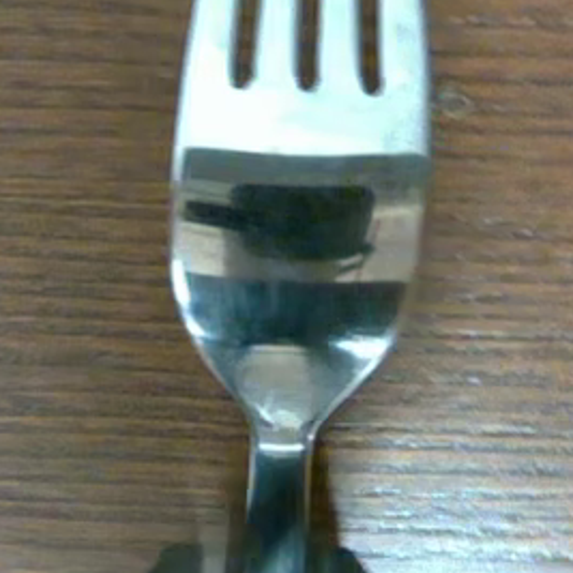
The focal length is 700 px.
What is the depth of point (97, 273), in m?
0.090
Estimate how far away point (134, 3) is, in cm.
8.4
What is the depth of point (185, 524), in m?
0.096
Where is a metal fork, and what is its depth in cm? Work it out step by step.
Location: (299, 162)
Edge pixels: (187, 326), (395, 326)
Size in pixels = 395 - 187 = 208 px
Actual size ≈ 2.4 cm
Depth = focal length · actual size / size in pixels = 700 · 2.4 / 208 = 8.1 cm
